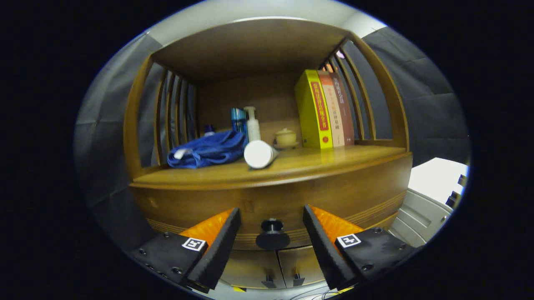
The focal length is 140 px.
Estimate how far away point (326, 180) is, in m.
0.160
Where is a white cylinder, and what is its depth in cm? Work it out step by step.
Position in the image: (260, 153)
Endpoints: (246, 145), (270, 163)
Span in the image = sqrt((270 - 246)^2 + (163 - 145)^2) = 30 px
Actual span: about 4.4 cm
Distance = focal length * actual span / span in the image = 140 * 4.4 / 30 = 20.5 cm
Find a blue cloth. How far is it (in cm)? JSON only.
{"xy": [217, 149], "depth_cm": 27.6}
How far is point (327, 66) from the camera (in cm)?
38.8
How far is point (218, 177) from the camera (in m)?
0.175
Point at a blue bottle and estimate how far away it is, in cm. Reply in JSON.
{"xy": [238, 113], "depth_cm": 44.6}
